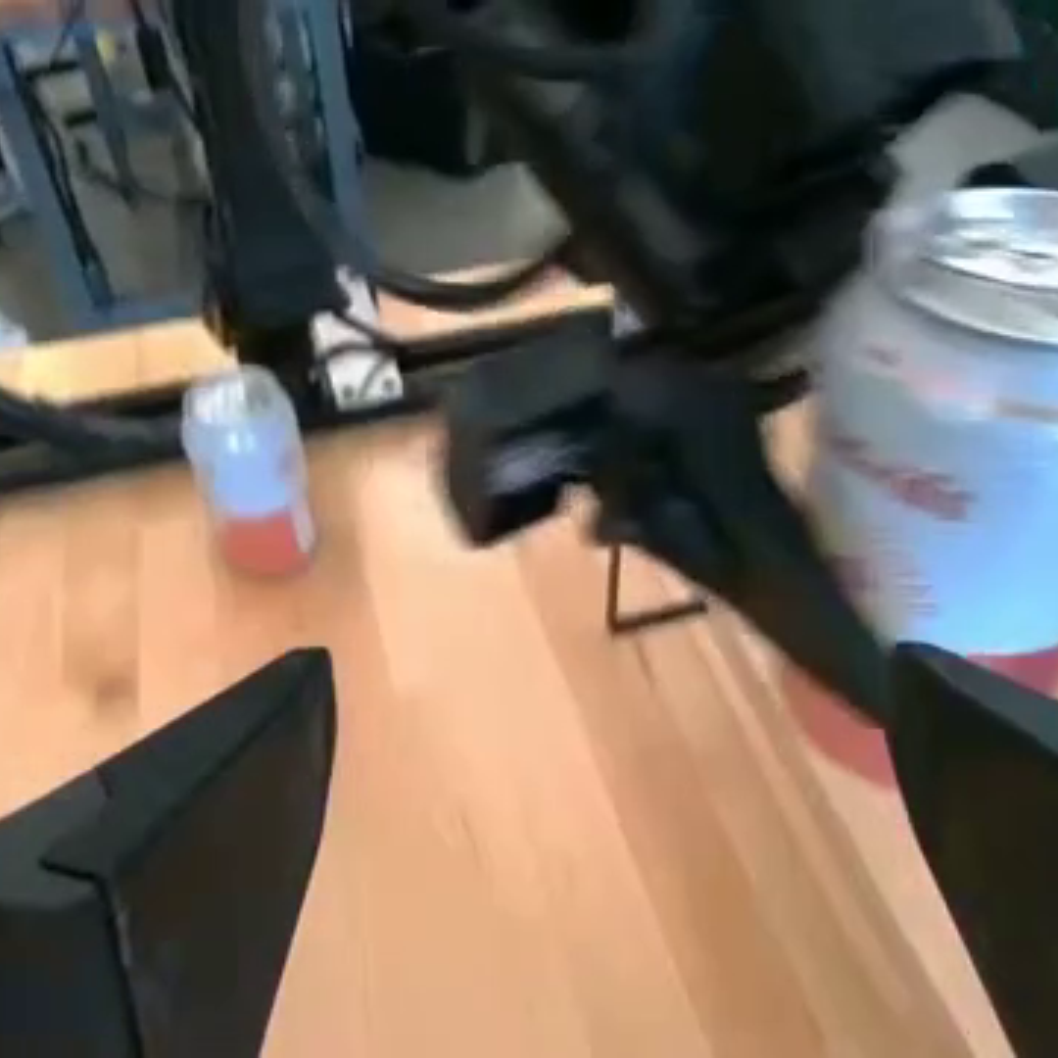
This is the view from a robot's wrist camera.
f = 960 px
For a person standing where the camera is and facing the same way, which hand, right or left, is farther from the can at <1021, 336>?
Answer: left
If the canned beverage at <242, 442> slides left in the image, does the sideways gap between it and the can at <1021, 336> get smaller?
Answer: no
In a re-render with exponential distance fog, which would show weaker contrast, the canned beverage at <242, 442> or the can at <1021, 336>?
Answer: the canned beverage
